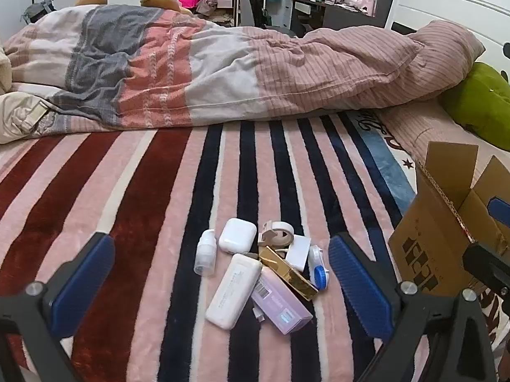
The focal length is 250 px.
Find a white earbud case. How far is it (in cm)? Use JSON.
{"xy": [237, 236], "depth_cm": 32.3}
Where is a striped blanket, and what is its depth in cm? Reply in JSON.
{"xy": [148, 211], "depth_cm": 35.8}
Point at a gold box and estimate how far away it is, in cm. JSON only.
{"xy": [285, 270], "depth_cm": 28.6}
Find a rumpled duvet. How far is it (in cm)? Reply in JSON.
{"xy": [223, 75], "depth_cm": 53.3}
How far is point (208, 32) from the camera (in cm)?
62.1
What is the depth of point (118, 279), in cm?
26.6
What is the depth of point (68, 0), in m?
2.159
